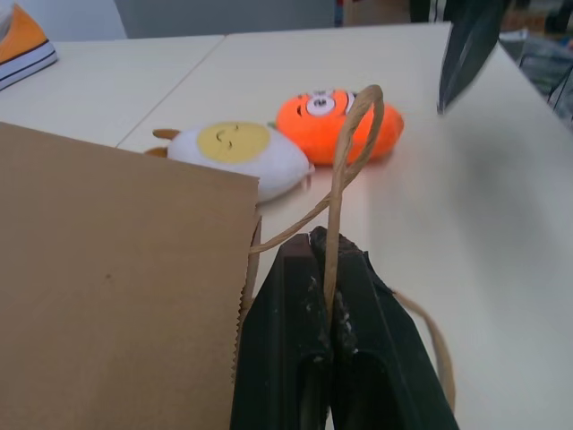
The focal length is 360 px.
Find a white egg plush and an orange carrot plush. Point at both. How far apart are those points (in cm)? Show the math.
White egg plush: at (247, 148), depth ≈ 23.2 cm
Orange carrot plush: at (311, 118), depth ≈ 25.2 cm
Difference in the image plane ≈ 5.0 cm
Depth difference = 25.2 − 23.2 = 2.0 cm
Total distance = √(difference in the image plane² + depth difference²) = √(5.0² + 2.0²) = 5.4 cm
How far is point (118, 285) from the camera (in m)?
0.12
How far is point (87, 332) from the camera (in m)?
0.11
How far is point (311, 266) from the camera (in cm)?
7.0
